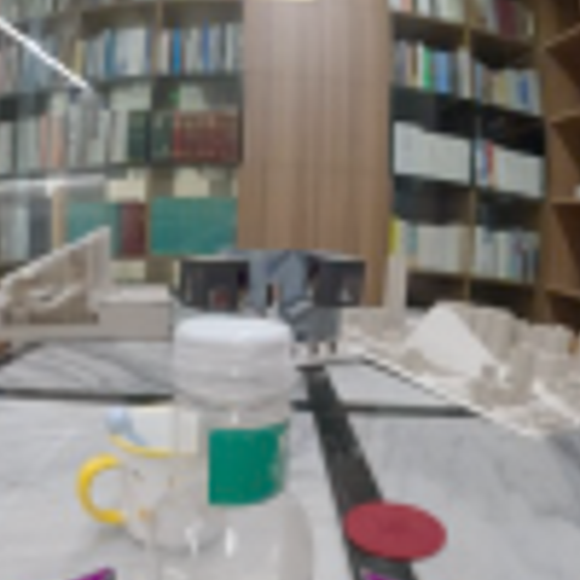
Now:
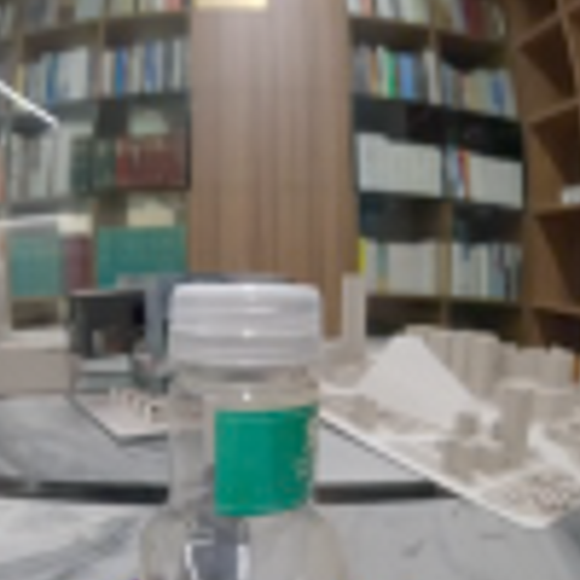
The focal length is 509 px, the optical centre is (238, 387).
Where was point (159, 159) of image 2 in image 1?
[212, 136]
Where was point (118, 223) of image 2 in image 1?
[167, 192]
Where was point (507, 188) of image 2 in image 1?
[528, 179]
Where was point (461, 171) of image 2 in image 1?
[487, 162]
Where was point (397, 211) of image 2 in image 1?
[424, 193]
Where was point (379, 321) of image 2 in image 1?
[407, 294]
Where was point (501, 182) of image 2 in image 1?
[523, 174]
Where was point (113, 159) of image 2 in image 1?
[169, 133]
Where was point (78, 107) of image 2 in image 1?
[135, 83]
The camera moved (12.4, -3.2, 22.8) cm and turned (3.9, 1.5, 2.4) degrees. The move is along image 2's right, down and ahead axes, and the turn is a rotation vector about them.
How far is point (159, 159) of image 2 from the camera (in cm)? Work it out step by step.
Match in image 1: (212, 136)
Lens distortion: too large to triangulate
Depth: about 217.1 cm
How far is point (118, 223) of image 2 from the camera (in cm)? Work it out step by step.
Match in image 1: (167, 192)
Lens distortion: too large to triangulate
Depth: about 230.9 cm
